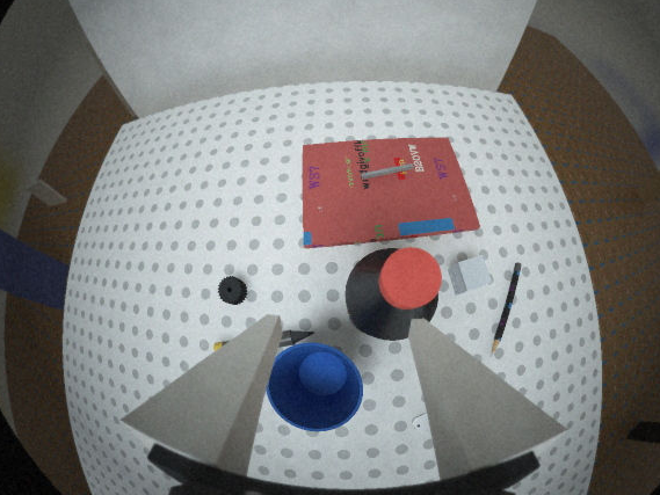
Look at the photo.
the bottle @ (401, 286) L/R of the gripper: right
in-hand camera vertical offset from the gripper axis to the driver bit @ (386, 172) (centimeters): up 3.8
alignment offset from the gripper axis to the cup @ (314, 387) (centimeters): left 4.1 / down 18.4
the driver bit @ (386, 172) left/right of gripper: right
